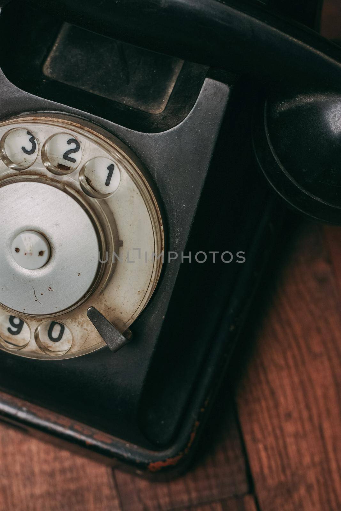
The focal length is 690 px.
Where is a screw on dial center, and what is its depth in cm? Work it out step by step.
Location: (30, 250)
Edge pixels: (18, 234), (43, 265)
Size in pixels = sqrt((43 - 18)^2 + (265 - 234)^2) = 40 px
True size: about 1.2 cm
Distance = focal length * true size / size in pixels = 690 * 1.2 / 40 = 20.7 cm
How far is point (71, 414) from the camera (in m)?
0.239
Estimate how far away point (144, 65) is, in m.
0.228
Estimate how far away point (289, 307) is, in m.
0.274
